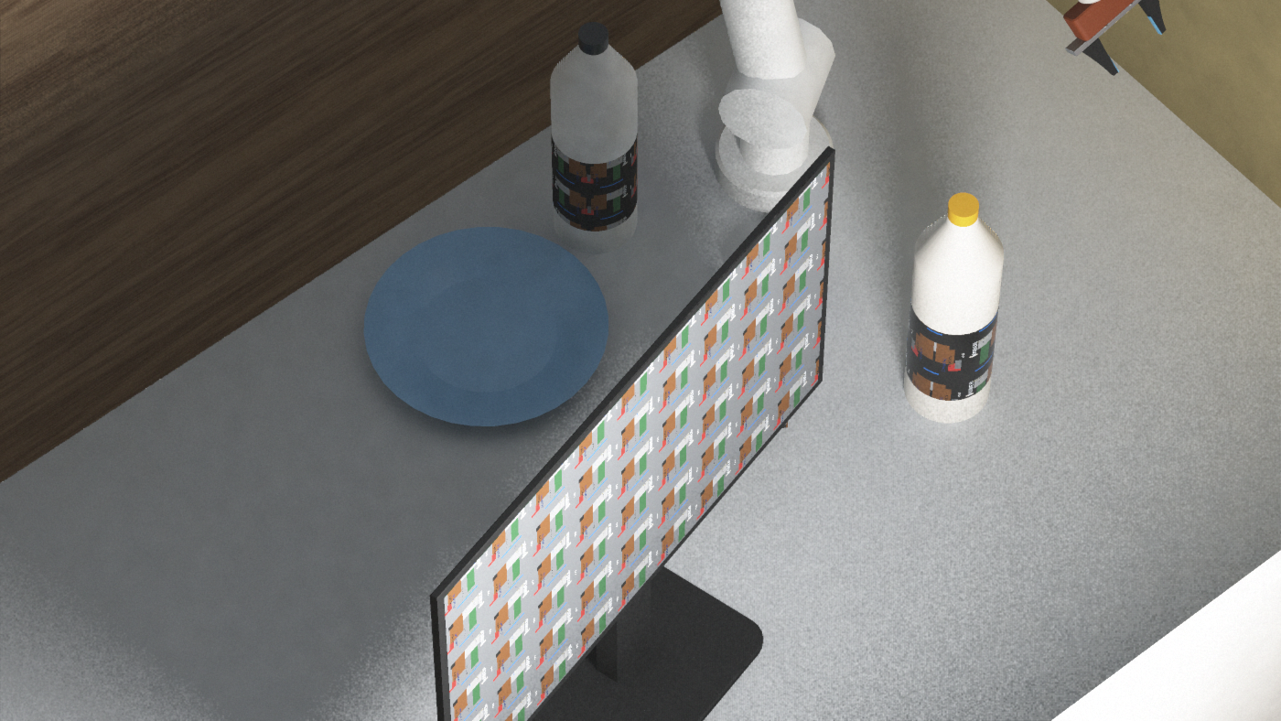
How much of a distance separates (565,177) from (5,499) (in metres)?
0.66

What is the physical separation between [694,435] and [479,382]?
18.60 inches

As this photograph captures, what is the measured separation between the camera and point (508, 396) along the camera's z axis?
500.5 cm

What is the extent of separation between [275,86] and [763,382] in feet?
2.48

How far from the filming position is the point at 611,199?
198.63 inches

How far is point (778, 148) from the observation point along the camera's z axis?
199.45 inches

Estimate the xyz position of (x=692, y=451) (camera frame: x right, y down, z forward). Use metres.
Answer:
(0.049, 0.086, 4.620)

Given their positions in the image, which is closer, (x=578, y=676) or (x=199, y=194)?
(x=578, y=676)

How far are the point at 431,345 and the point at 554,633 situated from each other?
0.58 meters

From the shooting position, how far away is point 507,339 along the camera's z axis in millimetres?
5050

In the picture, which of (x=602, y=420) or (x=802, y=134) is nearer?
(x=602, y=420)

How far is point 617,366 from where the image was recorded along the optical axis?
5.04 meters

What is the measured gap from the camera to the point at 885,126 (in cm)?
521.4

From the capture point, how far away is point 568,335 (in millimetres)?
5048

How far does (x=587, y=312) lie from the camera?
16.588ft

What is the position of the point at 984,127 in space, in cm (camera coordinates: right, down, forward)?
(36.5, -24.7, 521.4)
